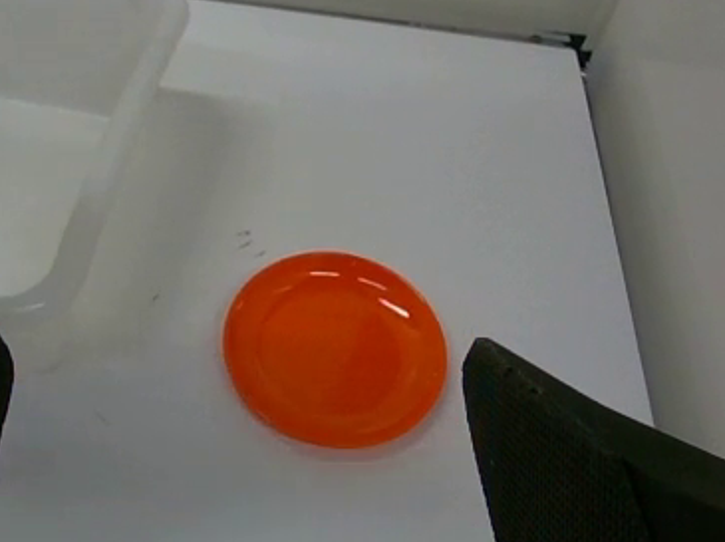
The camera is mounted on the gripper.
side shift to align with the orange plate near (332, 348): 0.050 meters to the right
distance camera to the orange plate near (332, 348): 0.536 meters
